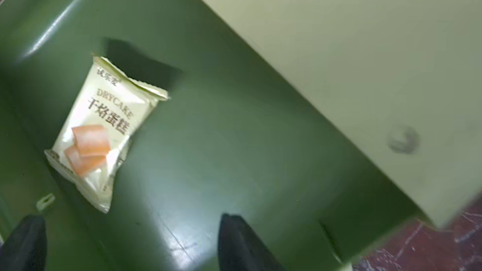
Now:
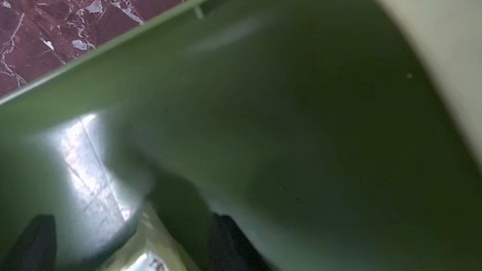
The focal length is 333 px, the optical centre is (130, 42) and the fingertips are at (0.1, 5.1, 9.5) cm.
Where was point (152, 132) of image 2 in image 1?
[94, 25]
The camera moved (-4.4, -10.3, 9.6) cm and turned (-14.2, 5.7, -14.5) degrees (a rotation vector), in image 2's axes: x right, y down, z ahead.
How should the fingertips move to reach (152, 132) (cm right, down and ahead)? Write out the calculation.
Same point in image 1: (94, 25)
Lens distortion: small
With the camera's turn undone = (94, 25) rotated by (14.2, -5.7, 14.5) degrees = (74, -74)
Disparity in y = -74 - 132 = -206 px
Pixels from centre = -74 - 42 = -116 px
Depth = (focal length * move down - pixels from centre * move ahead) / disparity = (333 * (-10.3) - (-116) * 9.6) / (-206) = (-3429.9 - (-1113.6)) / (-206) = -2316.3 / (-206) = 11.2 cm
Right of the camera ≈ 0.7 cm
Down from the camera ≈ 2.8 cm
Offset = (right, down, depth) - fingertips = (0.7, 2.8, 11.2) - (0.1, 5.1, 9.5) = (0.6, -2.3, 1.7) cm
Would closing now pinch that exact spot? no
